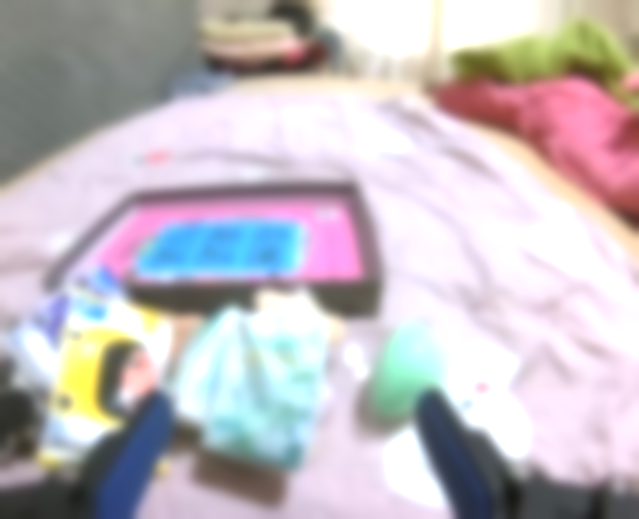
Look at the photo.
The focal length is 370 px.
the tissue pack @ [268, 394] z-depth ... 17cm
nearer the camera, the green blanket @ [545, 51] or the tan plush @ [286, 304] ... the tan plush
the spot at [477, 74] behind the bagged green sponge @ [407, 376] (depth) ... 73cm
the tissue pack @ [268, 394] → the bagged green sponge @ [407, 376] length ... 8cm
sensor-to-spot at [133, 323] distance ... 21cm
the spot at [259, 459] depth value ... 15cm
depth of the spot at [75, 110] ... 82cm
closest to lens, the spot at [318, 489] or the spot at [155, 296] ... the spot at [318, 489]
